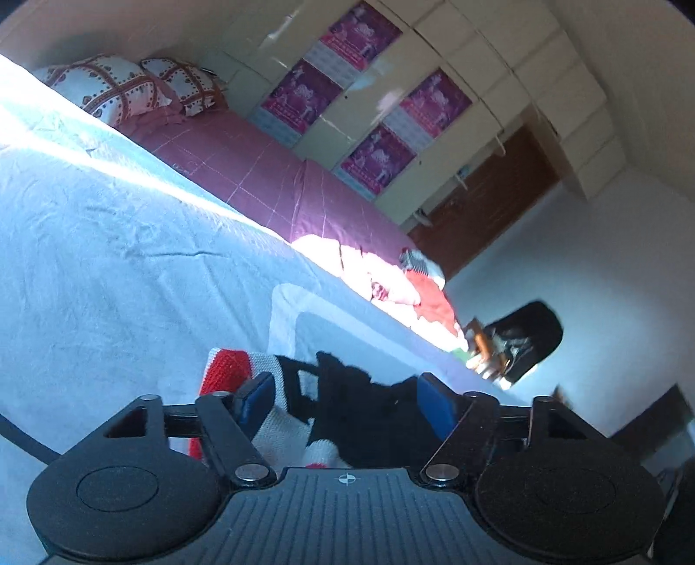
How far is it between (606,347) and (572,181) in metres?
1.702

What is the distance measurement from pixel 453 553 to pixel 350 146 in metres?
2.449

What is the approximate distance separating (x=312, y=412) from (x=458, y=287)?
368.8 centimetres

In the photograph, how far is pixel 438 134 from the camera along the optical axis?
7.123 ft

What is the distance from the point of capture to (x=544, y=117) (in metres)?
2.053

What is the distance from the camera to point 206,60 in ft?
5.298

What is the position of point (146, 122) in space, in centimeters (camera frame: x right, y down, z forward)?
(-60.9, -53.8, 73.8)

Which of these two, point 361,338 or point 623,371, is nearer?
point 361,338

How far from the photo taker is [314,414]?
157 mm

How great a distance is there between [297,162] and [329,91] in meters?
0.781

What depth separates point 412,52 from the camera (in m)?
1.749

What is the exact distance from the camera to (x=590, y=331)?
2136 mm

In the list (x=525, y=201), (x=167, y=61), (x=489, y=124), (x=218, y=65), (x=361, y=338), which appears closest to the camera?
(x=361, y=338)

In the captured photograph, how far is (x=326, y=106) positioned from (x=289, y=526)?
7.812ft

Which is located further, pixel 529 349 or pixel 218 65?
pixel 529 349

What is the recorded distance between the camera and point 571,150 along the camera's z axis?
7.288 ft

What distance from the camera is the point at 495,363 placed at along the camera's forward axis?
94.21 inches

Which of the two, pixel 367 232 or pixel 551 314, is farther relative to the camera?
pixel 551 314

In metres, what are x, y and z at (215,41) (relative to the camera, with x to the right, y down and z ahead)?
(-0.888, -1.737, 1.539)

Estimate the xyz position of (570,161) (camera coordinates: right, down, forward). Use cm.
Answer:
(203.3, -128.1, 228.9)

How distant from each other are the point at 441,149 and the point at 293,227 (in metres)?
1.788

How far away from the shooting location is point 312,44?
1669 millimetres

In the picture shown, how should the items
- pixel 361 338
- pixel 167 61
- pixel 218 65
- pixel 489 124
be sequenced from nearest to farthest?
pixel 361 338
pixel 167 61
pixel 218 65
pixel 489 124
